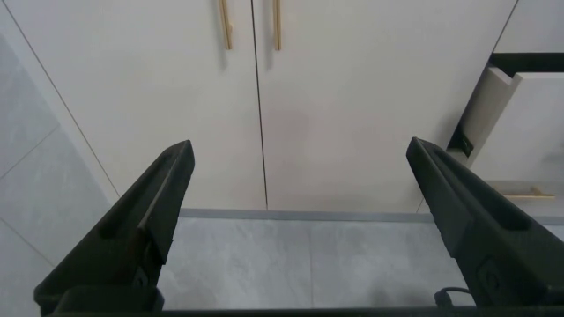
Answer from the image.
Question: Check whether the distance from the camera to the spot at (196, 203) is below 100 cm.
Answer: yes

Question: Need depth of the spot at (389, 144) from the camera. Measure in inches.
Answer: 23.0 in

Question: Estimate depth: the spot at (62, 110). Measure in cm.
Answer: 57.3 cm

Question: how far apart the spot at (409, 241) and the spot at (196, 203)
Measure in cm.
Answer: 61.4 cm

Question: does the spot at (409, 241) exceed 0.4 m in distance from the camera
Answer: yes

